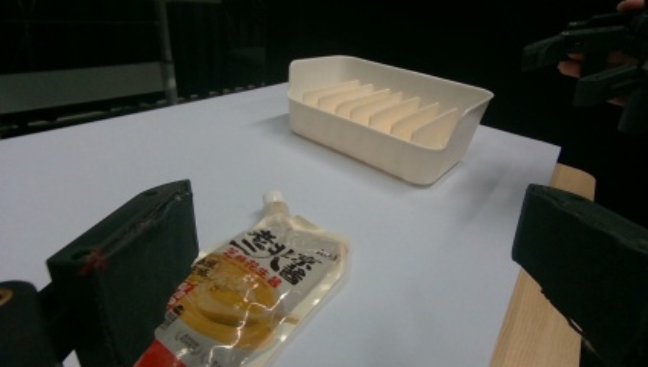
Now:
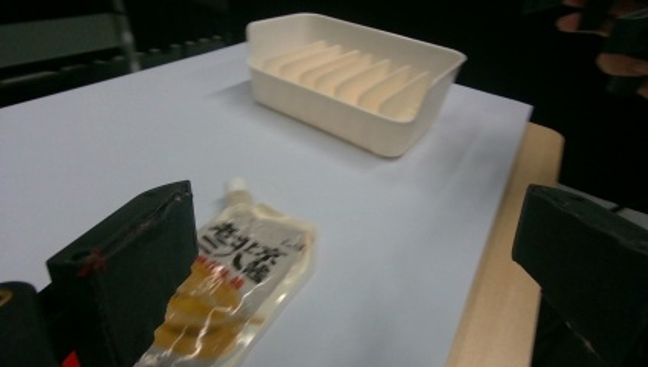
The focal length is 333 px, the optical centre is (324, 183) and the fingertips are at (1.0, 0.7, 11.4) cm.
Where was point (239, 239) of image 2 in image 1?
[276, 245]
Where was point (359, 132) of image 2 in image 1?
[392, 160]
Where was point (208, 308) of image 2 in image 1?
[247, 302]
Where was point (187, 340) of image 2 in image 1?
[225, 329]
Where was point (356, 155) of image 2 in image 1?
[388, 181]
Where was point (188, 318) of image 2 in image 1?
[227, 309]
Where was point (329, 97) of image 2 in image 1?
[363, 125]
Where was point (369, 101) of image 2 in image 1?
[401, 130]
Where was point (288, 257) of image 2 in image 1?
[322, 265]
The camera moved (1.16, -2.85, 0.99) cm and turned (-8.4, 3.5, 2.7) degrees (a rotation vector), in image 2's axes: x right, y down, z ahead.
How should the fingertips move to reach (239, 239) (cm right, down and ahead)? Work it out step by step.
Match in image 1: (276, 245)
Lens distortion: small
Corrected for the turn = (276, 245) rotated by (8.4, -3.5, -2.7) degrees = (258, 199)
Parallax in y = 199 − 239 = -40 px
Pixels from centre = 199 − 183 = 16 px
Depth = (focal length × move down − pixels from centre × move ahead) / parallax = (333 × (-2.85) − 16 × 0.99) / (-40) = (-949.05 − 15.84) / (-40) = -964.89 / (-40) = 24.1 cm
Right of the camera = (x − centre x) × depth / focal length = (239 − 324) × 24.1 / 333 = -6.2 cm
Down from the camera = (y − centre y) × depth / focal length = (239 − 183) × 24.1 / 333 = 4.1 cm
From the fingertips = (right, down, depth) − fingertips = (-6.2, 4.1, 24.1) − (1.0, 0.7, 11.4) = (-7.2, 3.4, 12.7) cm
Between the fingers? no
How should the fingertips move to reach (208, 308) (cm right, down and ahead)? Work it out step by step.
Match in image 1: (247, 302)
Lens distortion: small
Corrected for the turn = (247, 302) rotated by (8.4, -3.5, -2.7) degrees = (233, 255)
Parallax in y = 255 − 308 = -53 px
Pixels from centre = 255 − 183 = 72 px
Depth = (focal length × move down − pixels from centre × move ahead) / parallax = (333 × (-2.85) − 72 × 0.99) / (-53) = (-949.05 − 71.28) / (-53) = -1020.33 / (-53) = 19.3 cm
Right of the camera = (x − centre x) × depth / focal length = (208 − 324) × 19.3 / 333 = -6.7 cm
Down from the camera = (y − centre y) × depth / focal length = (308 − 183) × 19.3 / 333 = 7.2 cm
From the fingertips = (right, down, depth) − fingertips = (-6.7, 7.2, 19.3) − (1.0, 0.7, 11.4) = (-7.7, 6.5, 7.9) cm
Between the fingers? no
